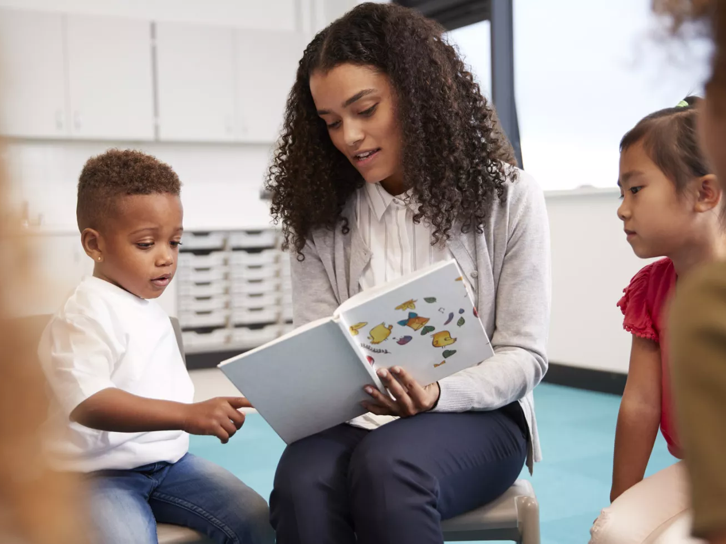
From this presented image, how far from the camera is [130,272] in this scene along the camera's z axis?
128 cm

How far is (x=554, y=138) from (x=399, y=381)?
3104mm

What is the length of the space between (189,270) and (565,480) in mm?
2749

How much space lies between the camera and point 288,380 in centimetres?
111

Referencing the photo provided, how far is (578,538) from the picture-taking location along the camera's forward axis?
1.96 metres

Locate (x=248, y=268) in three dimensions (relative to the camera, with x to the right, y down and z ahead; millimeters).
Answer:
(-687, -22, 4689)

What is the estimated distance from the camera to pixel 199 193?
517cm

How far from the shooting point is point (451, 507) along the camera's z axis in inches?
43.4

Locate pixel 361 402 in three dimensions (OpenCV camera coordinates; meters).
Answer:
(0.00, 0.20, 1.19)

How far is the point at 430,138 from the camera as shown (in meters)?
1.42

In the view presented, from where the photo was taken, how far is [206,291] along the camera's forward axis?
4604mm

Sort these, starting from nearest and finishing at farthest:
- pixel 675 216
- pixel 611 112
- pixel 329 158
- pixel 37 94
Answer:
1. pixel 675 216
2. pixel 329 158
3. pixel 611 112
4. pixel 37 94

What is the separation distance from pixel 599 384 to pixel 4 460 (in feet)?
12.1

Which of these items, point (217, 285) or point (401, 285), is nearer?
point (401, 285)

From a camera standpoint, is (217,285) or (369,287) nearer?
(369,287)

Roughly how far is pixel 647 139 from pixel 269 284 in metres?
3.63

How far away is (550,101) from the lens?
402 centimetres

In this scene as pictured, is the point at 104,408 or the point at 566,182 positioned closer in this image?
the point at 104,408

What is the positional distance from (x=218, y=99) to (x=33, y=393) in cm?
486

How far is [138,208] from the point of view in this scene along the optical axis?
130cm

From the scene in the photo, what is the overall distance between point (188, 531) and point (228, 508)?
0.21 ft

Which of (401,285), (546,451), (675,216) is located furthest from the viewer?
(546,451)

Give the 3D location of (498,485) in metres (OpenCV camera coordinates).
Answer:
(0.20, 0.32, 1.18)
